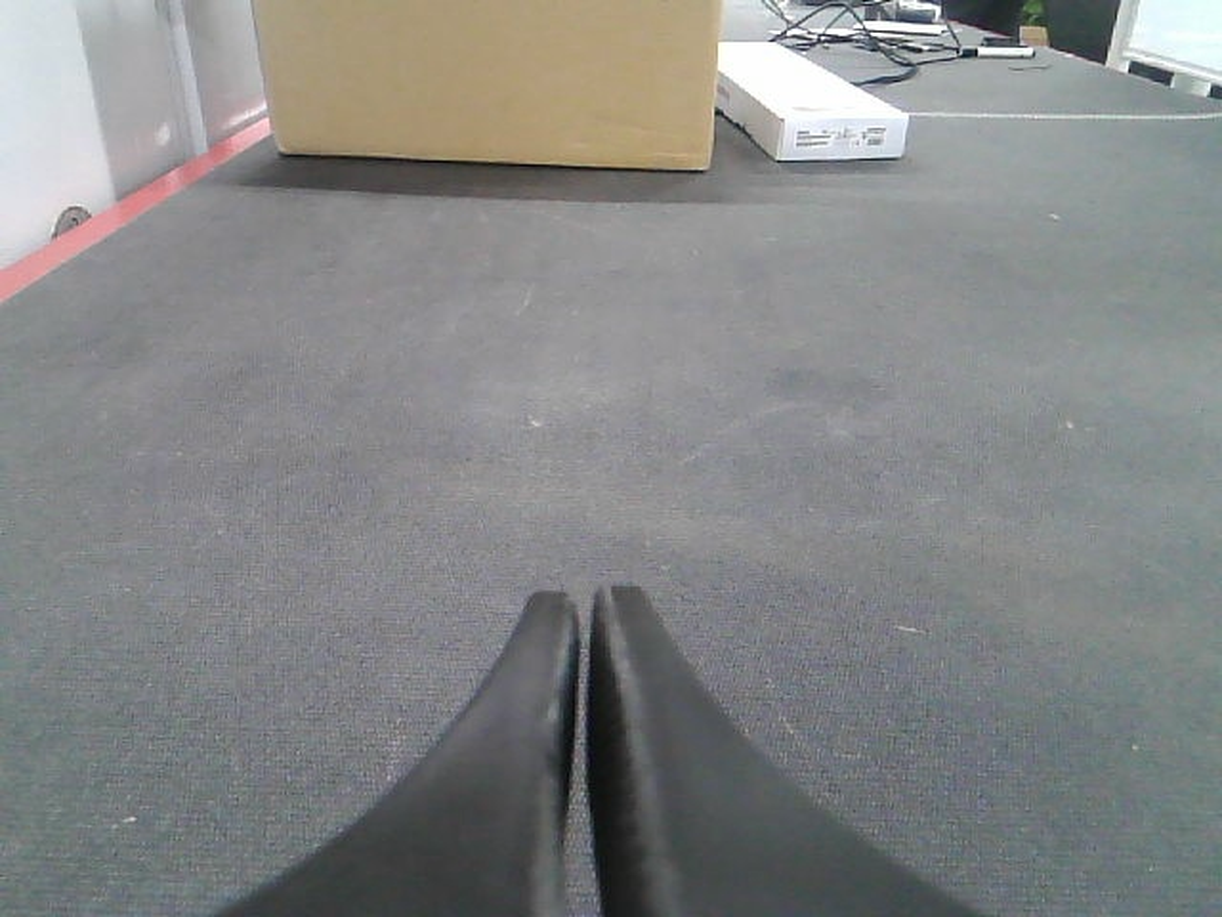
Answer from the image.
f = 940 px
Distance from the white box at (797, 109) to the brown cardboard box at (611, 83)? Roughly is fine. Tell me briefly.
Somewhere around 9 inches.
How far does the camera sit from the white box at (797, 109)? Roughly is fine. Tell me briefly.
It's 41 inches away.
